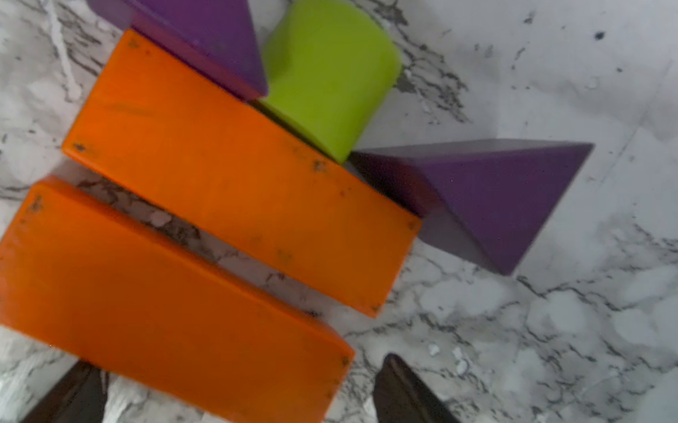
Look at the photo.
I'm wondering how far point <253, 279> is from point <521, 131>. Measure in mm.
Around 101 mm.
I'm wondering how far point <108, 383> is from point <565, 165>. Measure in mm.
Around 127 mm.
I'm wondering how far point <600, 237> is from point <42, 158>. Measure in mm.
Around 189 mm.
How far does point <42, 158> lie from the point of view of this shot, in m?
Around 0.08 m.
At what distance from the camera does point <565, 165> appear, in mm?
Around 115 mm.
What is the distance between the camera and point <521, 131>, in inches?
Around 6 in.
